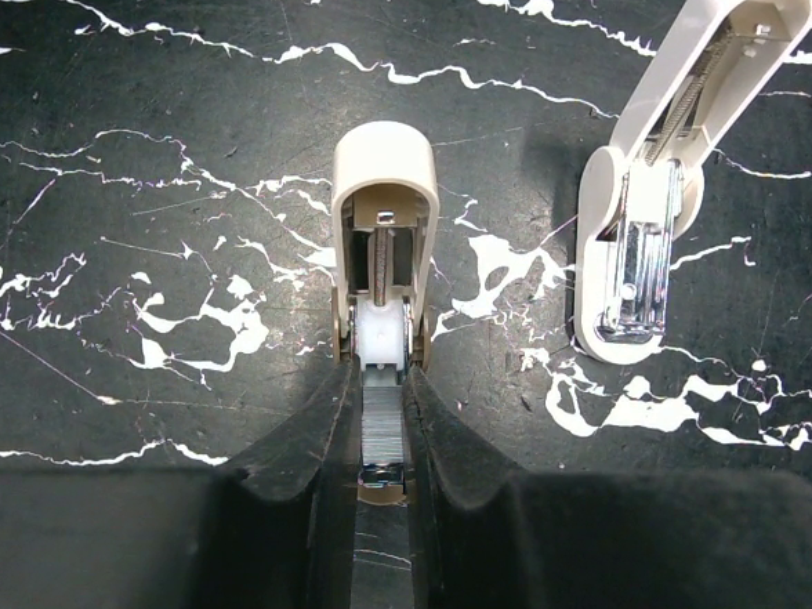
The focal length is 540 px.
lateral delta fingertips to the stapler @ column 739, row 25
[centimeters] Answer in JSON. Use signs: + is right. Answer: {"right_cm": 7.8}
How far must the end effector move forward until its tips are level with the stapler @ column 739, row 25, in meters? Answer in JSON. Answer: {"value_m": 0.041}
